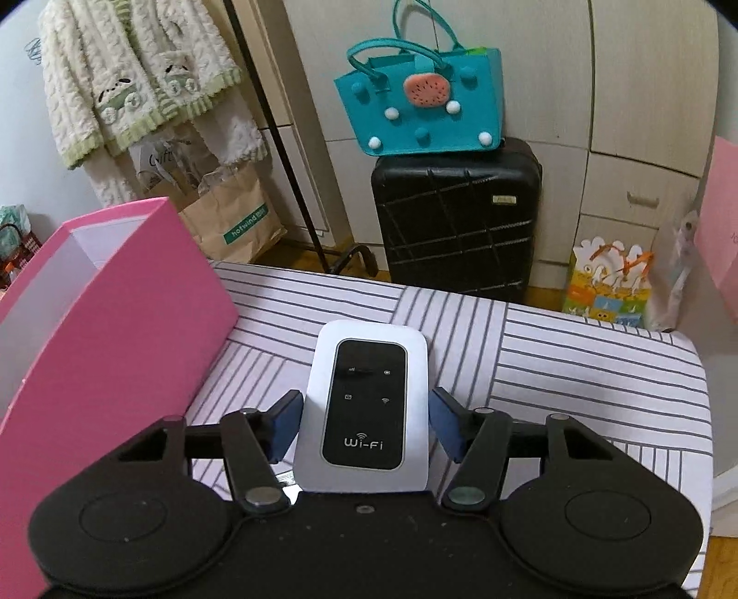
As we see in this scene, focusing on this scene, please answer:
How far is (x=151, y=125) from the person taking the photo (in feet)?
2.186

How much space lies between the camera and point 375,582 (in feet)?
0.128

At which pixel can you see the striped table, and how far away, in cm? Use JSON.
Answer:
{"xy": [576, 368], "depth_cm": 17.0}

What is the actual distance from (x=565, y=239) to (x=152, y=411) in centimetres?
99.5

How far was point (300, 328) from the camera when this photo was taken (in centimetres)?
23.0

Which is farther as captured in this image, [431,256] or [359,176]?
[359,176]

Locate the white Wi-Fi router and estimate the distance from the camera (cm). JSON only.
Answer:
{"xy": [364, 406], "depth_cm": 13.8}

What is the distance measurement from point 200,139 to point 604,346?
4.439 ft

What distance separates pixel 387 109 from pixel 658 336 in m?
0.606

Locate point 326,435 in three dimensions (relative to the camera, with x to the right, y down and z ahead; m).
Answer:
(-0.015, 0.045, 0.129)

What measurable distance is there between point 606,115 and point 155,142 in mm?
1527

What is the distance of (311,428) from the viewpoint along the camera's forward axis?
13.0 cm

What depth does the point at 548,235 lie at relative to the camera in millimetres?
849

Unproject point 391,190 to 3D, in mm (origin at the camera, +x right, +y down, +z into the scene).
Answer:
(55, -267, 666)

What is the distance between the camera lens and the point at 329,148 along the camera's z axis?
2.887 feet

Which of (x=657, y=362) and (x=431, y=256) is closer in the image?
(x=657, y=362)

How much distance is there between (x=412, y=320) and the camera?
0.711 feet

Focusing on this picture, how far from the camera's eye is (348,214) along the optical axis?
105.8 cm

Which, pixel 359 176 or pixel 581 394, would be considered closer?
pixel 581 394
